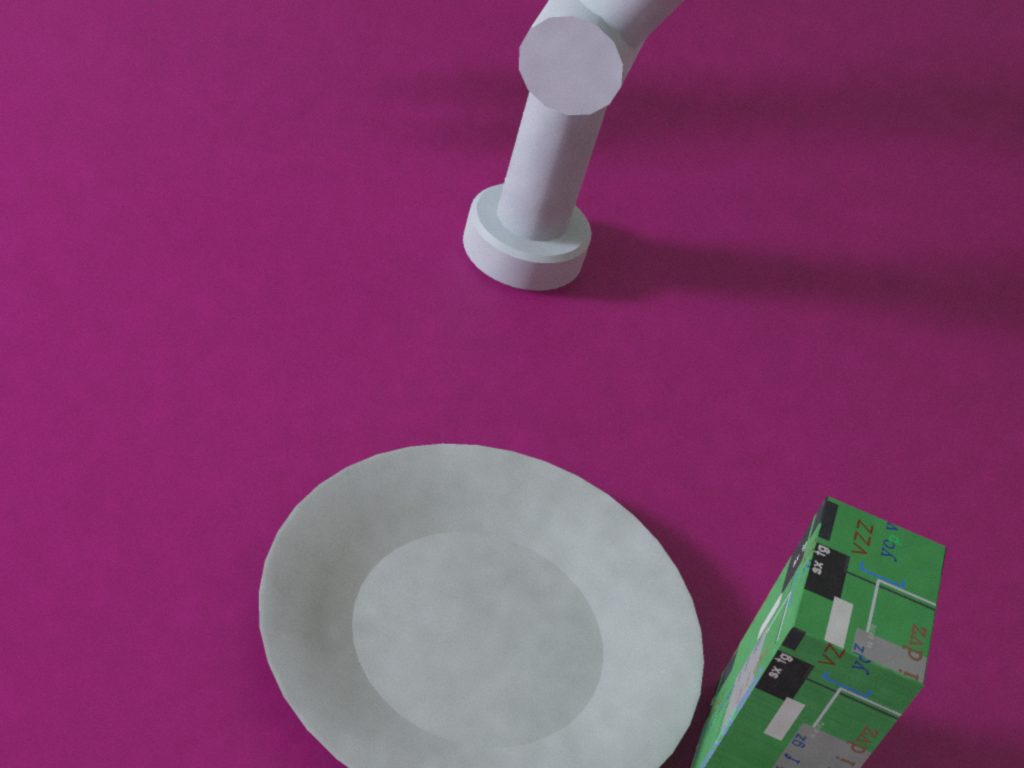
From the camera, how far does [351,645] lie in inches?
30.98

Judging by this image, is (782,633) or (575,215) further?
(575,215)

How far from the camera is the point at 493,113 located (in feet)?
3.96

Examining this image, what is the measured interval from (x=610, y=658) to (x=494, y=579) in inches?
3.32

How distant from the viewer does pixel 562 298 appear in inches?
41.40

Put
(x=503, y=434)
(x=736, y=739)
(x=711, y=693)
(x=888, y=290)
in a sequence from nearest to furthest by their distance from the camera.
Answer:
(x=736, y=739), (x=711, y=693), (x=503, y=434), (x=888, y=290)

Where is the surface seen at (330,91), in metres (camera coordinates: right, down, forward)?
(-0.153, -0.246, 1.175)

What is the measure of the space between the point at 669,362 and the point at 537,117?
0.20 m

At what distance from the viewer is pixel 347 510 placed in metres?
0.84

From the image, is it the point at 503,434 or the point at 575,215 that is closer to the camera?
the point at 503,434

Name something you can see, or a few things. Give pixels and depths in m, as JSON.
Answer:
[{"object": "plate", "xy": [478, 618], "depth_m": 0.821}]

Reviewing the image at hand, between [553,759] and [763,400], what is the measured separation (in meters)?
0.36

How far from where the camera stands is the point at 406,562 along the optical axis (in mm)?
838

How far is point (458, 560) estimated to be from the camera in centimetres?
84.8

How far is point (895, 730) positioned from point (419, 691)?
11.43 inches

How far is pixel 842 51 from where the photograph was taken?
4.697 ft

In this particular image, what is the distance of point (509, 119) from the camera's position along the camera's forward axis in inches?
47.47

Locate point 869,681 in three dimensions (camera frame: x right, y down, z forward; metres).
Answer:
(0.166, 0.138, 0.648)
